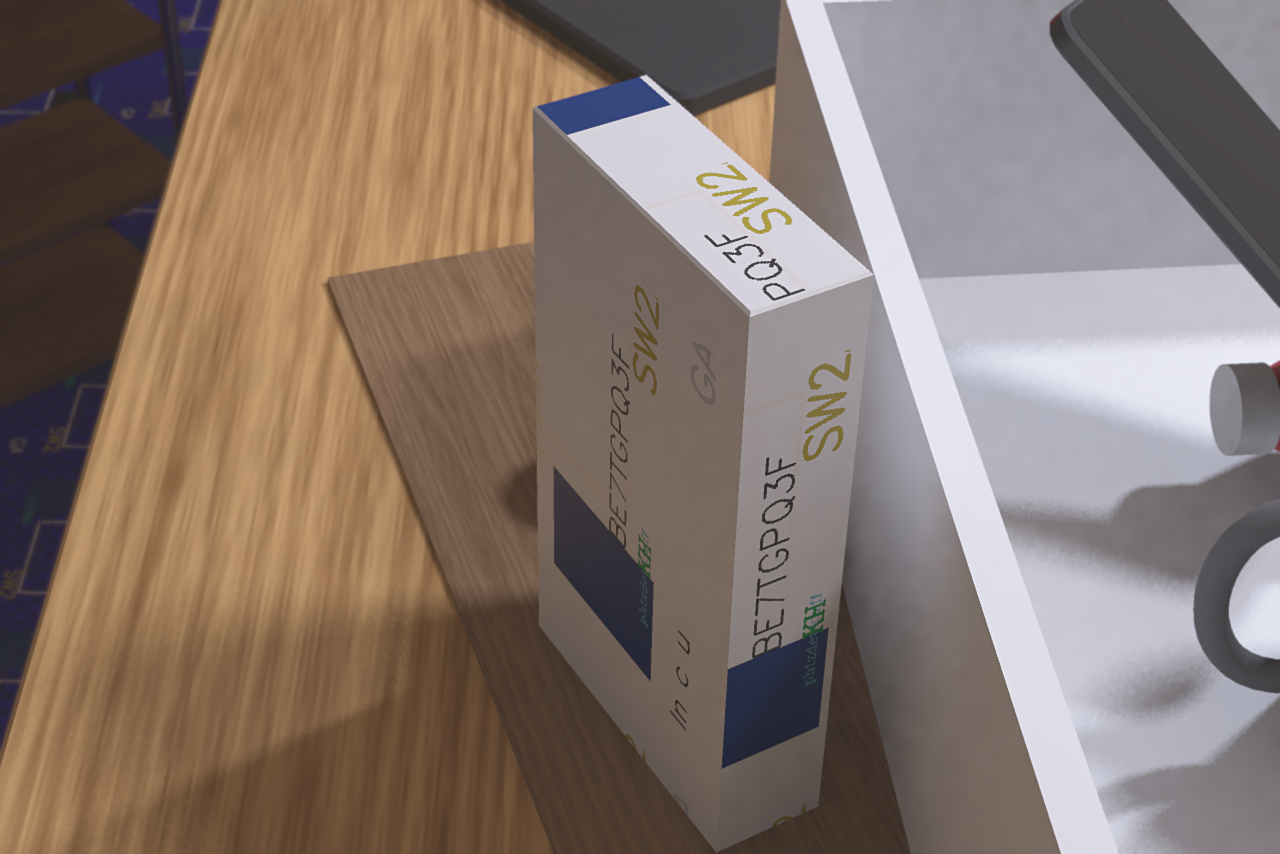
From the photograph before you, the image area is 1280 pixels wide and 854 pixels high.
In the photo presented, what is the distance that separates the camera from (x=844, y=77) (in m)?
0.716

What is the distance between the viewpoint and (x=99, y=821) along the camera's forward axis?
2.061 ft

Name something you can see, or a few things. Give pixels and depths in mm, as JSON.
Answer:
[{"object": "box", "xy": [692, 449], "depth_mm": 552}]

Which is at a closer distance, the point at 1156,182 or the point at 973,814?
the point at 973,814

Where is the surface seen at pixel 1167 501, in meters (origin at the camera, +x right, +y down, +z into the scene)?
(0.175, 0.025, 0.737)

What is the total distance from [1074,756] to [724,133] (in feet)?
1.561

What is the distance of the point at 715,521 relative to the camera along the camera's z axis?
0.553 m

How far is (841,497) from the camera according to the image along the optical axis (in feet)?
1.832

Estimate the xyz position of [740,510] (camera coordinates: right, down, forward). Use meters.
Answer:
(0.024, 0.020, 0.541)

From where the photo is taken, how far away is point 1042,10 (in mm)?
766

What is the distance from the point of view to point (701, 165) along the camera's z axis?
55.1 centimetres

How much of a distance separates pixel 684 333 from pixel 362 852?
0.187m

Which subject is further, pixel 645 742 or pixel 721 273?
pixel 645 742

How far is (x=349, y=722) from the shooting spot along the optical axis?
65.9 centimetres

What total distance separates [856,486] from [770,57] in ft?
1.059

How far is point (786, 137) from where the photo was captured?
770 millimetres

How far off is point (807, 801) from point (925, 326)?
0.138 metres

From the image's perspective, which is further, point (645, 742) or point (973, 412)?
point (973, 412)
